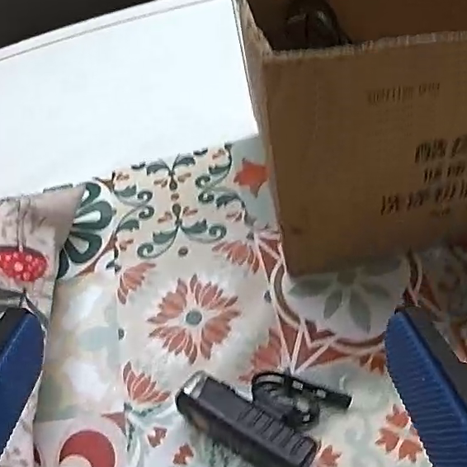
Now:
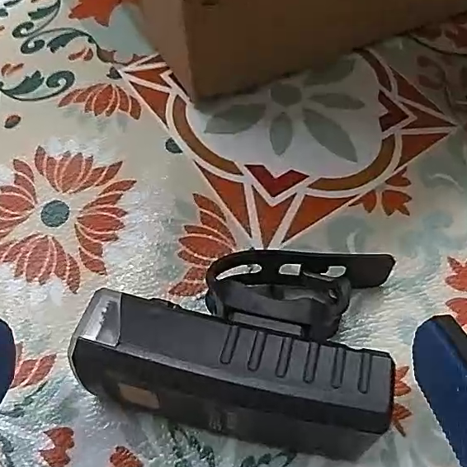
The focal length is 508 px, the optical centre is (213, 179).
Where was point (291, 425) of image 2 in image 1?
[265, 460]
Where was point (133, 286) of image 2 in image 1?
[220, 370]
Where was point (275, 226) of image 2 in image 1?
[305, 359]
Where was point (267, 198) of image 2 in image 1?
[308, 342]
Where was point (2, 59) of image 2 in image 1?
[185, 202]
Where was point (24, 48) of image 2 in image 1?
[200, 197]
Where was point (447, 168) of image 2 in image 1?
hidden
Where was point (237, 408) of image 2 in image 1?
[243, 443]
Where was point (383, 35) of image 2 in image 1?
[431, 242]
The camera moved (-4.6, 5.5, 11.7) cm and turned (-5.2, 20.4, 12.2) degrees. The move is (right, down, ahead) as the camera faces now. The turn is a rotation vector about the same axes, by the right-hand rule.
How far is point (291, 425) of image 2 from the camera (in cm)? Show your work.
Match in image 1: (265, 460)
Lens distortion: too large to triangulate
Depth ≈ 9.6 cm
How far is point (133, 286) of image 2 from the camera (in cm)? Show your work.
Match in image 1: (220, 370)
Lens distortion: too large to triangulate
Depth ≈ 14.0 cm
